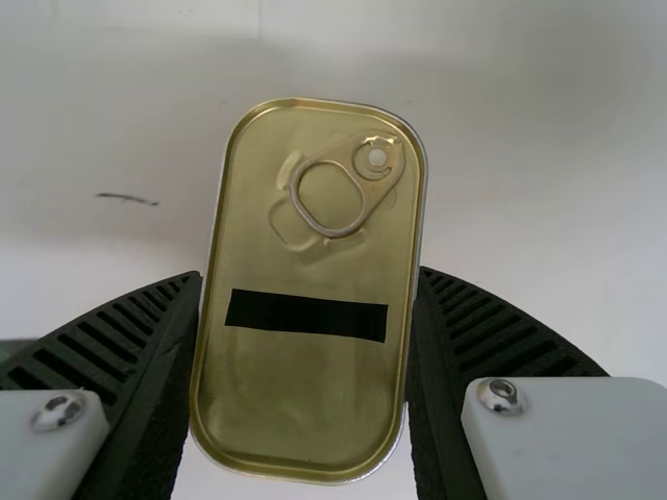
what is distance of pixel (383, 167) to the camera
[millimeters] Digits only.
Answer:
117
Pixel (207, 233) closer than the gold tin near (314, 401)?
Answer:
no
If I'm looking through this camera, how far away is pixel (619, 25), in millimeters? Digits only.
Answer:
204
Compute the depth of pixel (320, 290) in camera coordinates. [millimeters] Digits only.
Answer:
113
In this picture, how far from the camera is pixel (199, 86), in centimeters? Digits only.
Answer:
16.3
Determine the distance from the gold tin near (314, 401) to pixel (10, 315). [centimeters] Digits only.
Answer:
12.4
